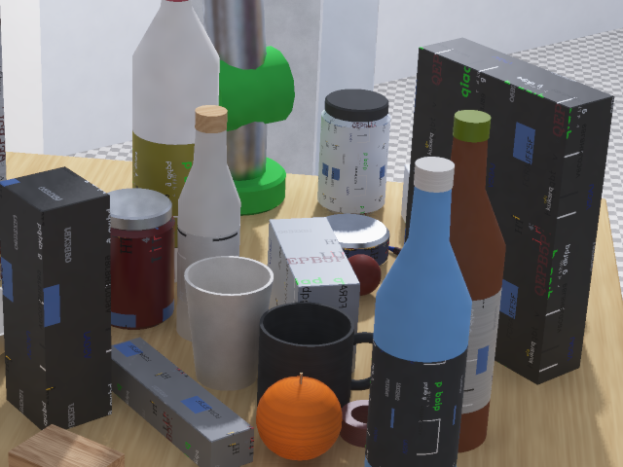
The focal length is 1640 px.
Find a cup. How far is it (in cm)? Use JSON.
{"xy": [227, 318], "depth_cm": 147.7}
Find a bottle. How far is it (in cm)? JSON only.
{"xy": [206, 205], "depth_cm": 154.1}
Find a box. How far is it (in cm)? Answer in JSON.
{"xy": [526, 189], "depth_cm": 150.3}
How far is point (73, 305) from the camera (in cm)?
140.0
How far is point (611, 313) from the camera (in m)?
1.696
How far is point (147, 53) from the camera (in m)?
1.630
